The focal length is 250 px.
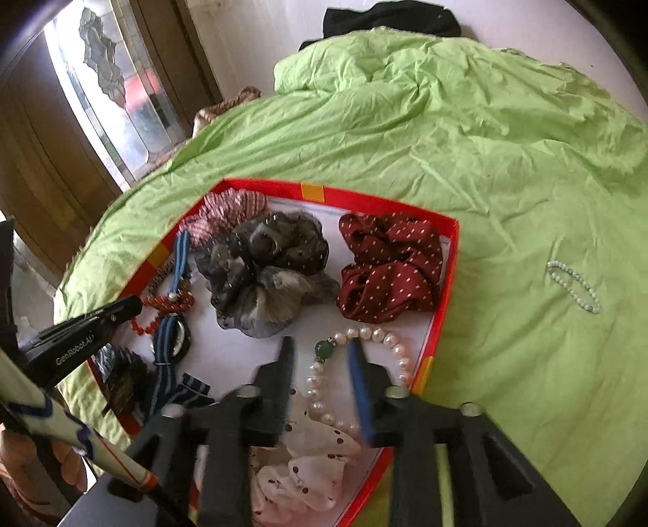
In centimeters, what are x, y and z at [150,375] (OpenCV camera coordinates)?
(-13.5, 7.7, 15.4)

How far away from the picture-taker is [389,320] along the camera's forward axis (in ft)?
0.503

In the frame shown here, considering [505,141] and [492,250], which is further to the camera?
[505,141]

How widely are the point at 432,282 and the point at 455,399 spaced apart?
7.7 cm

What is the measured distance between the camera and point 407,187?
24.4 centimetres

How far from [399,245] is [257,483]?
169mm

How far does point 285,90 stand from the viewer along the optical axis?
0.464 m

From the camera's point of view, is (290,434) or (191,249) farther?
(191,249)

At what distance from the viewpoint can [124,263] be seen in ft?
0.823

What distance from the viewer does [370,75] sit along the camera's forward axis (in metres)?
0.351

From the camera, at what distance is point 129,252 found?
26.2cm

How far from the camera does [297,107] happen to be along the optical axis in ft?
1.216

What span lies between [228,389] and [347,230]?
138mm

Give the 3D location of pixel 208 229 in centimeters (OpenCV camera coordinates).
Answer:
(-10.1, -4.6, 20.8)

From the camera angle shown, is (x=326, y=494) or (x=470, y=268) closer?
(x=326, y=494)

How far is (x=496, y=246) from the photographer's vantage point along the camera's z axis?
181mm

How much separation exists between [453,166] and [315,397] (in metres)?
0.291
